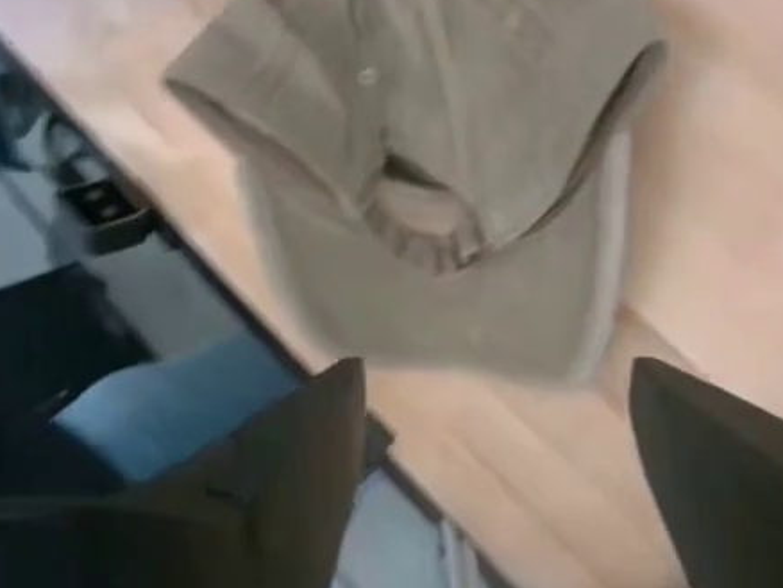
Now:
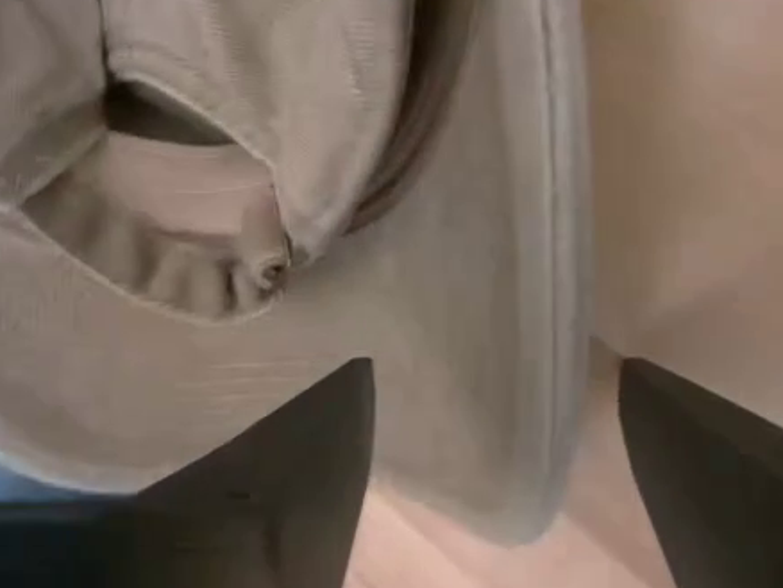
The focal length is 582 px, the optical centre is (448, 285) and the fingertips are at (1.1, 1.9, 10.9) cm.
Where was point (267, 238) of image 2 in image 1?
[472, 240]
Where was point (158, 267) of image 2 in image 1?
[408, 246]
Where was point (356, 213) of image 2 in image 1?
[523, 234]
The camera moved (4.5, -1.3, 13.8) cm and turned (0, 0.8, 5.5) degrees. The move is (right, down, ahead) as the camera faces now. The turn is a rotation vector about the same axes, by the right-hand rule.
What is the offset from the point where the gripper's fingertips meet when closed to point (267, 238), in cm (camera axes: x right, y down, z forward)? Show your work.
Match in image 1: (472, 240)
Lens distortion: small
Without the rotation = (472, 240) rotated by (0, -0.8, -5.5) degrees = (459, 238)
Shift in x = 459 - 267 = 192 px
Pixels from centre = 459 - 448 = 11 px
Depth = (focal length × move right - pixels from centre × move ahead) / shift = (582 × 4.5 - 11 × 13.8) / 192 = (2619 - 151.8) / 192 = 2467.2 / 192 = 12.8 cm
Right of the camera = (x - centre x) × depth / focal length = (267 - 448) × 12.8 / 582 = -4.0 cm
Down from the camera = (y - centre y) × depth / focal length = (238 - 285) × 12.8 / 582 = -1.0 cm
Offset = (right, down, depth) - fingertips = (-4.0, -1.0, 12.8) - (1.1, 1.9, 10.9) = (-5.1, -2.9, 1.9) cm
Between the fingers? no
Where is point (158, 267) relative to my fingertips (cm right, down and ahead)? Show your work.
Match in image 1: (408, 246)
Lens distortion: small
Without the rotation = (408, 246) rotated by (0, -0.8, -5.5) degrees = (396, 250)
Shift in x = 396 - 158 = 238 px
Pixels from centre = 396 - 448 = -52 px
Depth = (focal length × move right - pixels from centre × move ahead) / shift = (582 × 4.5 - (-52) × 13.8) / 238 = (2619 - (-717.6)) / 238 = 3336.6 / 238 = 14.0 cm
Right of the camera = (x - centre x) × depth / focal length = (158 - 448) × 14.0 / 582 = -7.0 cm
Down from the camera = (y - centre y) × depth / focal length = (267 - 285) × 14.0 / 582 = -0.4 cm
Offset = (right, down, depth) - fingertips = (-7.0, -0.4, 14.0) - (1.1, 1.9, 10.9) = (-8.1, -2.3, 3.1) cm
Between the fingers? no
